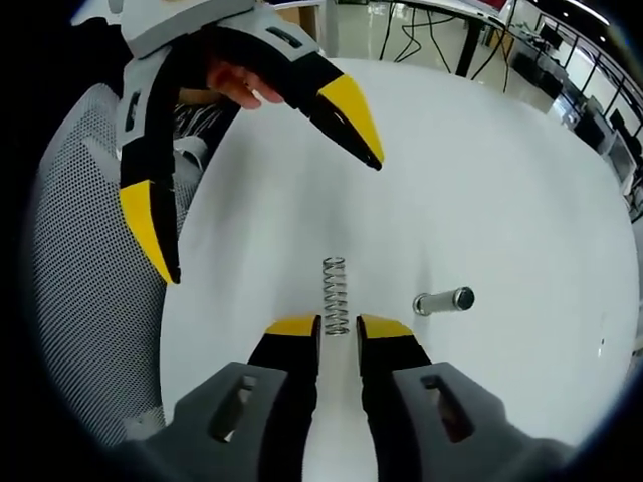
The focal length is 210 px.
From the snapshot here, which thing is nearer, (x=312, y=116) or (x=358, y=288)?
(x=312, y=116)

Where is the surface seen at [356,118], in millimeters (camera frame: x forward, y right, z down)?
(88, 12, -53)

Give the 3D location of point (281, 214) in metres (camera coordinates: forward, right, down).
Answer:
(0.171, -0.038, -0.016)

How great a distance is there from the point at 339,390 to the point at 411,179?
0.600 ft

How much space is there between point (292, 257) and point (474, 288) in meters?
0.15

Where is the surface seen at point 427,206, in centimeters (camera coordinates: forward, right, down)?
(17.1, 8.6, -2.4)

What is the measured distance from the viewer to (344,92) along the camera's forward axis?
3.34 inches

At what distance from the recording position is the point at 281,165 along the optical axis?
195 millimetres

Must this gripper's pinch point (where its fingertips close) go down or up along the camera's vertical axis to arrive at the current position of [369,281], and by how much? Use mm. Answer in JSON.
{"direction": "up", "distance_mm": 28}

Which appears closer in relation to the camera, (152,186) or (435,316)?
(152,186)

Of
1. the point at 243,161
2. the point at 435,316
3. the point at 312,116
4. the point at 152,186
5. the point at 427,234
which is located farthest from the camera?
the point at 243,161

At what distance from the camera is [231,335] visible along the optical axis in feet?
0.42

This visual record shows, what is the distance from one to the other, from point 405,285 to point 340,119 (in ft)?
0.38

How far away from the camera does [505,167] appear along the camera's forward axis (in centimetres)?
19.3

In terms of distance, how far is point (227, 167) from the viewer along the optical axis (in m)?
0.20

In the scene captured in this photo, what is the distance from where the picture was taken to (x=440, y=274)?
14.5cm

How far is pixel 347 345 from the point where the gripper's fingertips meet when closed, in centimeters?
1.4

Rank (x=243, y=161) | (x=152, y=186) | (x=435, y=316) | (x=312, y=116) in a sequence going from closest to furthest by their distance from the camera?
(x=152, y=186)
(x=312, y=116)
(x=435, y=316)
(x=243, y=161)

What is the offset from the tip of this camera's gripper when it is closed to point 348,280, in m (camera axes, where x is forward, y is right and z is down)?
(0.020, 0.009, -0.029)

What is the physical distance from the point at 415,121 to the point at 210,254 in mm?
267

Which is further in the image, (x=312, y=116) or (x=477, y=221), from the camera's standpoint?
(x=477, y=221)

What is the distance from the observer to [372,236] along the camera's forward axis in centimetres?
16.0

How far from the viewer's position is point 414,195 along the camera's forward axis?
176mm

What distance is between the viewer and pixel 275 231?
0.16 meters

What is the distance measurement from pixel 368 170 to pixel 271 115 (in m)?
0.15

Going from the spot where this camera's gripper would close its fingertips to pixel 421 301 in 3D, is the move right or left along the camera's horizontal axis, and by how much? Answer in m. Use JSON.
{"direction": "right", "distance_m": 0.058}

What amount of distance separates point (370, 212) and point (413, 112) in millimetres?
171
